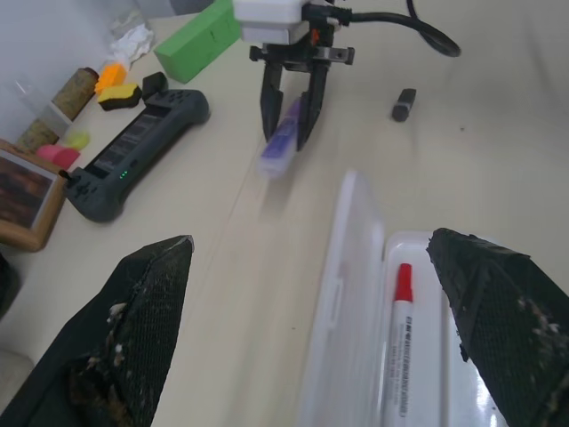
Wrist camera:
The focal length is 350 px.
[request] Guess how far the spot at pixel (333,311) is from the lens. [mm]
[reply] 191 mm
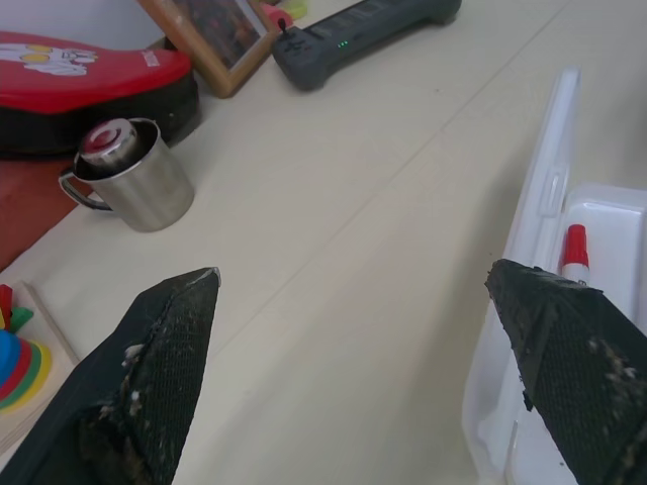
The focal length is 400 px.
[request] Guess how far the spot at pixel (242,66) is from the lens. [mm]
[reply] 502 mm
